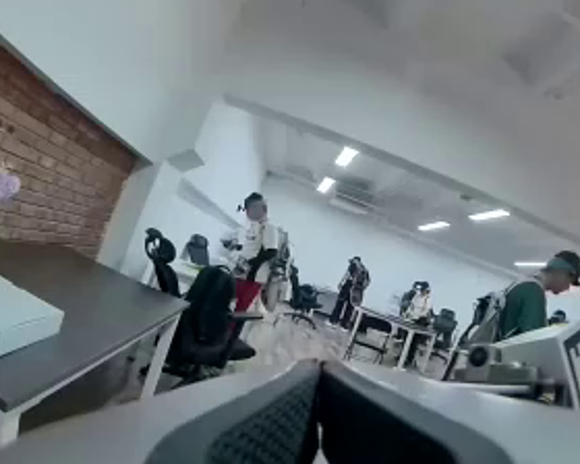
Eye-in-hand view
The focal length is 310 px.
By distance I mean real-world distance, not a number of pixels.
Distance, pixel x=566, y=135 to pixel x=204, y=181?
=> around 384cm
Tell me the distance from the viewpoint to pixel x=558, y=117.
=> around 240cm
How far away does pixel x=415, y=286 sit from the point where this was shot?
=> around 522cm
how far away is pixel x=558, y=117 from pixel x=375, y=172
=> around 288cm
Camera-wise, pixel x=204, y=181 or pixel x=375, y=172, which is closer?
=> pixel x=204, y=181
